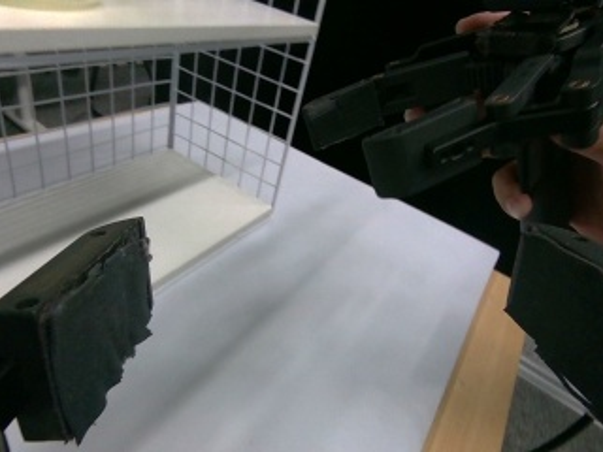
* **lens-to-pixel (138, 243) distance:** 88 mm
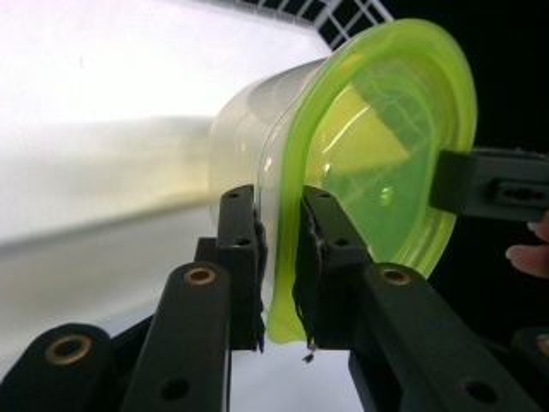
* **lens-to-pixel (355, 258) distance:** 78 mm
